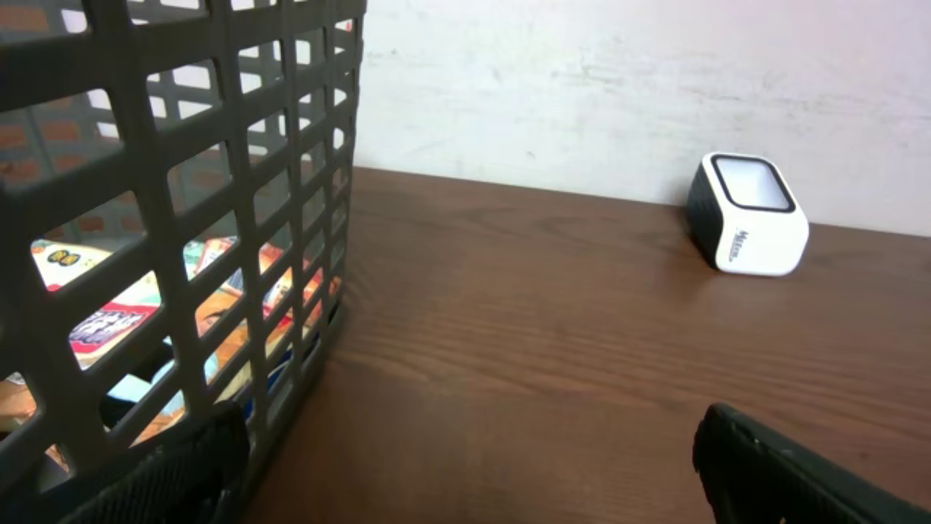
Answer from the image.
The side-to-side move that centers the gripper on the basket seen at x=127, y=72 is 7.0 cm to the left.
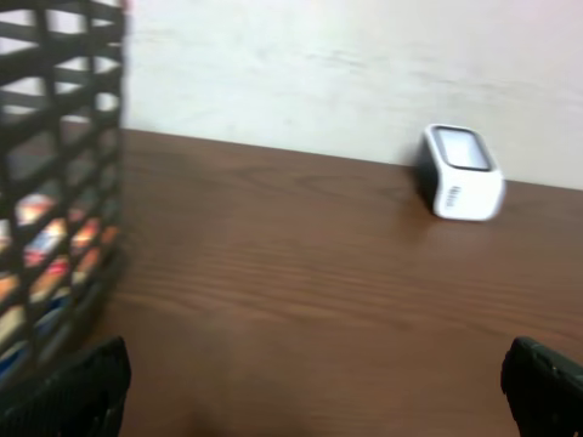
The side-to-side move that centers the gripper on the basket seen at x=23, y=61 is 10.4 cm to the left.
